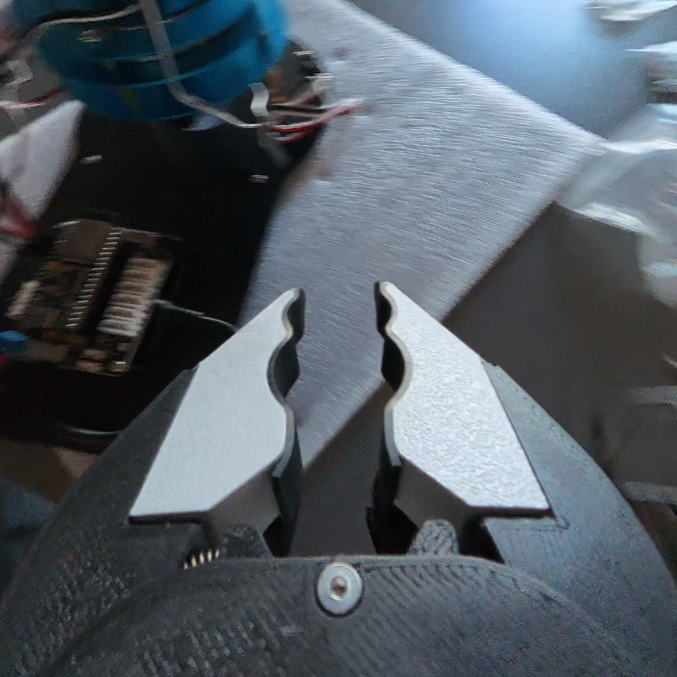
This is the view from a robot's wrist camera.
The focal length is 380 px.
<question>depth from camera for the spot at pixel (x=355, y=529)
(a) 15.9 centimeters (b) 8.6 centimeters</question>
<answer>a</answer>
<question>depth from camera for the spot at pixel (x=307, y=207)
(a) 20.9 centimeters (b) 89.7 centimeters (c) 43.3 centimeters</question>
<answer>a</answer>
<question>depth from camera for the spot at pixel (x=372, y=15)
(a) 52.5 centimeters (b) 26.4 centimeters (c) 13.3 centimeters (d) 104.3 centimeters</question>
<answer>b</answer>
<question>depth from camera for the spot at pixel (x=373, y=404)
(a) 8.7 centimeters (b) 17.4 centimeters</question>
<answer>b</answer>
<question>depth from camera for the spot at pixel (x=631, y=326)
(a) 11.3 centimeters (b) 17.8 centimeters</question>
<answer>b</answer>
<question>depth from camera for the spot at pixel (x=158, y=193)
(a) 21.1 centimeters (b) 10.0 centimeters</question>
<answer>a</answer>
